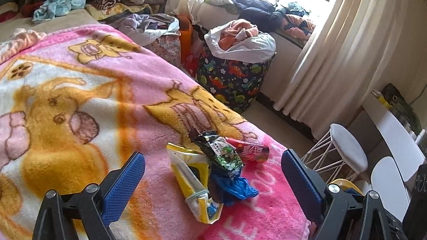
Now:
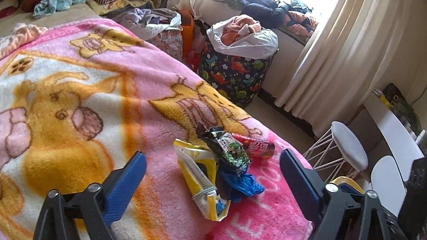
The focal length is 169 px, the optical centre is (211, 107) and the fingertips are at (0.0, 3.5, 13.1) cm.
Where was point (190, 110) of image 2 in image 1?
[184, 115]
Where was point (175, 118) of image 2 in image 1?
[170, 123]
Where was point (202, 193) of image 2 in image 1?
[194, 196]
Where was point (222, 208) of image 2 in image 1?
[214, 211]
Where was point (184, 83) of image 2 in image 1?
[179, 88]
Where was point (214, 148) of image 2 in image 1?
[206, 152]
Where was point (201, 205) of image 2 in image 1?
[194, 208]
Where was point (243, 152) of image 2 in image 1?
[236, 155]
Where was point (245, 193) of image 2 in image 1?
[238, 196]
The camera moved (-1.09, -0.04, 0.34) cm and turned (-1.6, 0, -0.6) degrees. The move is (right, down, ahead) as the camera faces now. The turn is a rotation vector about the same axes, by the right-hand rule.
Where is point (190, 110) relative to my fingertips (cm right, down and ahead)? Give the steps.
Same point in image 1: (184, 115)
Lens distortion: small
Corrected for the turn = (184, 115) rotated by (1.6, 0, 0.6) degrees = (184, 110)
Parallax in x = 184 - 190 = -6 px, too small to triangulate
Depth ≈ 28.4 cm
Right of the camera = (x - centre x) · depth / focal length = (190 - 211) · 28.4 / 169 = -3.5 cm
Down from the camera = (y - centre y) · depth / focal length = (110 - 107) · 28.4 / 169 = 0.5 cm
Offset = (right, down, depth) - fingertips = (-3.5, 0.5, 28.4) - (0.0, 3.5, 13.1) = (-3.5, -3.0, 15.3) cm
Would closing now pinch that exact spot? no
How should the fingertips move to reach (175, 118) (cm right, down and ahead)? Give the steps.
Same point in image 1: (170, 123)
Lens distortion: small
Corrected for the turn = (170, 123) rotated by (1.6, 0, 0.6) degrees = (170, 118)
Parallax in x = 170 - 175 = -5 px, too small to triangulate
Depth ≈ 26.3 cm
Right of the camera = (x - centre x) · depth / focal length = (175 - 211) · 26.3 / 169 = -5.6 cm
Down from the camera = (y - centre y) · depth / focal length = (118 - 107) · 26.3 / 169 = 1.7 cm
Offset = (right, down, depth) - fingertips = (-5.6, 1.7, 26.3) - (0.0, 3.5, 13.1) = (-5.6, -1.8, 13.2) cm
Would closing now pinch that exact spot? no
